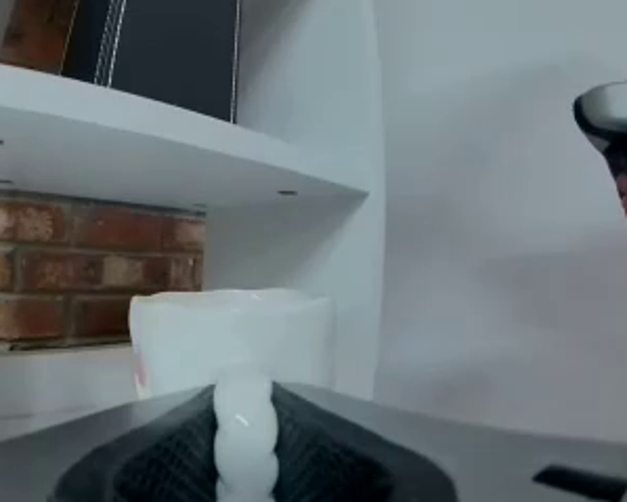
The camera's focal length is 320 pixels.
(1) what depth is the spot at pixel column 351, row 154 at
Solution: 243 mm
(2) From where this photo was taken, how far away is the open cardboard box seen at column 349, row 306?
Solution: I can't see the open cardboard box here.
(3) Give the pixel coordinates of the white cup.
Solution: column 231, row 332
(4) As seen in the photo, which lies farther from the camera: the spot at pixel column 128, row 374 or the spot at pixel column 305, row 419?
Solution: the spot at pixel column 128, row 374
